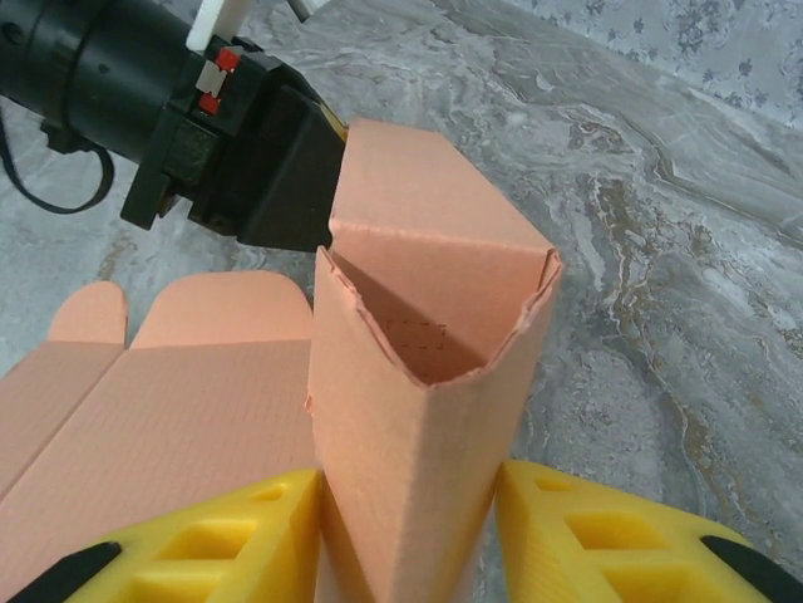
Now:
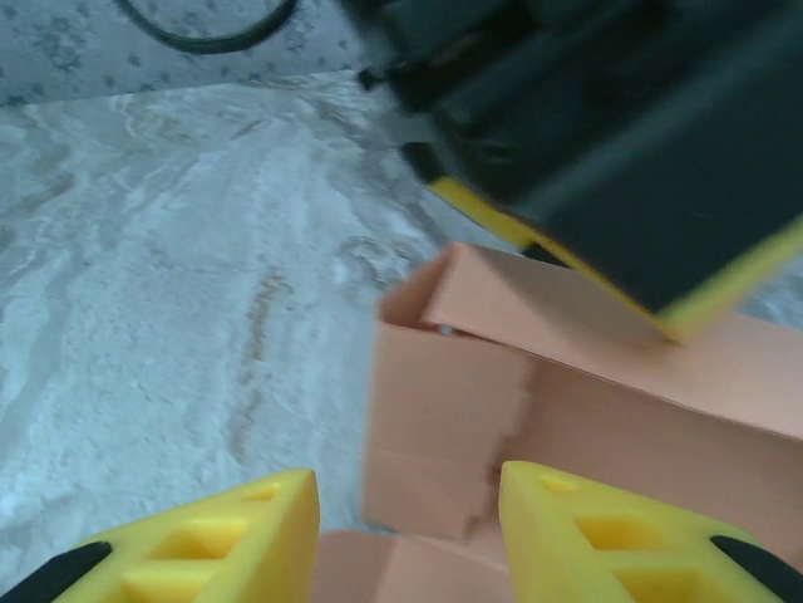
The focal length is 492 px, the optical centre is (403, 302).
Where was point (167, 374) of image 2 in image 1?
[30, 329]
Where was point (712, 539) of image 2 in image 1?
on the gripper
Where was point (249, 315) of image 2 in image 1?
[98, 273]
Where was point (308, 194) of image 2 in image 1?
hidden
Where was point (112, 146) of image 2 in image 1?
out of view
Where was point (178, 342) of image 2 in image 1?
[40, 302]
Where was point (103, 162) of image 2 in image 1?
out of view
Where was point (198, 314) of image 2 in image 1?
[57, 278]
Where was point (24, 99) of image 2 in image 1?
out of view
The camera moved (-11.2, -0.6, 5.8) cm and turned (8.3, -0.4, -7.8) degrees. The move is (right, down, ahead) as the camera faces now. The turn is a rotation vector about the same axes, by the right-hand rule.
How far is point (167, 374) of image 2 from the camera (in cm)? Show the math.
Match in image 1: (30, 329)
Lens distortion: small
Corrected for the turn = (30, 329) rotated by (-8.3, 0.4, 7.8) degrees = (26, 350)
Parallax in x = 26 − 167 = -141 px
Pixels from centre = 26 − 403 = -377 px
Depth = (focal length × move right − pixels from centre × move ahead) / parallax = (492 × (-11.2) − (-377) × 5.8) / (-141) = (-5510.4 − (-2186.6)) / (-141) = -3323.8 / (-141) = 23.6 cm
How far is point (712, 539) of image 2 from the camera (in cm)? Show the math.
Match in image 1: it moves with the camera, so can't triangulate
Depth ≈ 6.2 cm
